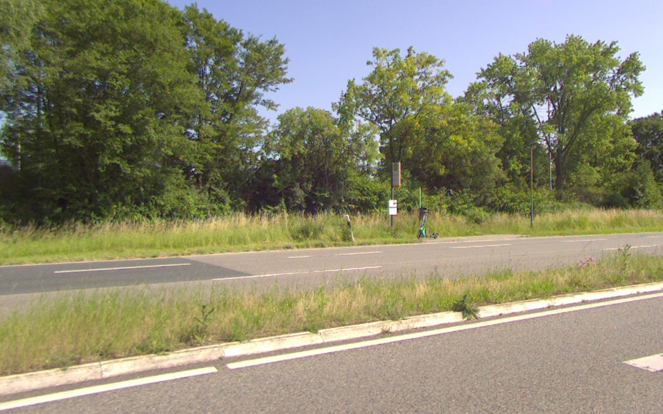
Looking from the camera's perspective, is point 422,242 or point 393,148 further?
point 393,148

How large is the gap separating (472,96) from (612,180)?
27952 mm

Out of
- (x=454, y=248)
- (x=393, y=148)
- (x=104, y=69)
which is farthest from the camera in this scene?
(x=393, y=148)

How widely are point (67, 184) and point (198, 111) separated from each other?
6.99 meters

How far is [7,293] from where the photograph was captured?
8.48m

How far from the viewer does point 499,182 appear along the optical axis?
44.8 m

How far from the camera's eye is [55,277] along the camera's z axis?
10.4m

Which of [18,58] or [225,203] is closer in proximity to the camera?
[18,58]

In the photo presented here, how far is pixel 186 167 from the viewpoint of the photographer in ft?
106

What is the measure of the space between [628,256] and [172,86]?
2055cm

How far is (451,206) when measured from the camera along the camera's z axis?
39504mm

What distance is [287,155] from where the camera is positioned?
29.5 metres

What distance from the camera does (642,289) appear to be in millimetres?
7799

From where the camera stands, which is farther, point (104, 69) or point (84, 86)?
point (84, 86)

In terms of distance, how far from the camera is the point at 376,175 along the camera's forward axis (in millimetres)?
41536

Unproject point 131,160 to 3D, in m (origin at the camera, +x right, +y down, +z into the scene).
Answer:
(-10.11, -2.25, 26.45)

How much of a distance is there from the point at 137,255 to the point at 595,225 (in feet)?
84.6

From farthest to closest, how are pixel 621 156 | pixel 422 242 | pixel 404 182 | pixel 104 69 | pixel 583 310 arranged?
pixel 621 156
pixel 404 182
pixel 104 69
pixel 422 242
pixel 583 310

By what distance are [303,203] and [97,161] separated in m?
11.5

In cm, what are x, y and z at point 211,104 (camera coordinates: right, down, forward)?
(-703, -578, 3042)

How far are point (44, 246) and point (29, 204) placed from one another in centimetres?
968

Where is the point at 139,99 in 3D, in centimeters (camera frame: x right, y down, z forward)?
(-903, -485, 2452)

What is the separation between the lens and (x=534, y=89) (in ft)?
147
